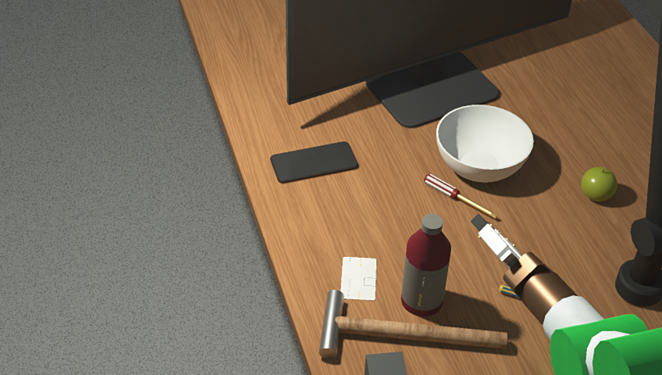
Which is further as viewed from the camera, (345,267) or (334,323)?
(345,267)

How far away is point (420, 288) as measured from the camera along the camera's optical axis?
57.77 inches

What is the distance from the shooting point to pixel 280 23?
2052 millimetres

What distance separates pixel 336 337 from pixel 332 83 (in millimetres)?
510

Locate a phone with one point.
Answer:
[313,162]

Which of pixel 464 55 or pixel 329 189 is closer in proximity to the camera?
pixel 329 189

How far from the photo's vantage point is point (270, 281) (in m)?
2.421

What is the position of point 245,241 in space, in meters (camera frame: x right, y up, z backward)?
(-0.218, -0.136, -2.515)

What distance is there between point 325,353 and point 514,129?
0.573 m

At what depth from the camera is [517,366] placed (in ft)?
4.757

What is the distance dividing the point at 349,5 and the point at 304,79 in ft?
0.505

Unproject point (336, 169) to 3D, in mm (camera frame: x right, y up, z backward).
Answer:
(9, 32, -1730)

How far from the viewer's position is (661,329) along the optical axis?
87.1cm

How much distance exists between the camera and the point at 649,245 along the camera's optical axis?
4.738 ft

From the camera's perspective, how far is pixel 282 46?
1995 mm

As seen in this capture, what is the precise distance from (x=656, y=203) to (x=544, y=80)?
0.563 metres

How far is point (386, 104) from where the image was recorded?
1856 mm

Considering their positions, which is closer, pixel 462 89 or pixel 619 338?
pixel 619 338

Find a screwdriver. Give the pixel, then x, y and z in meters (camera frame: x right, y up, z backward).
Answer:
[453, 193], at (0.209, -0.010, -1.683)
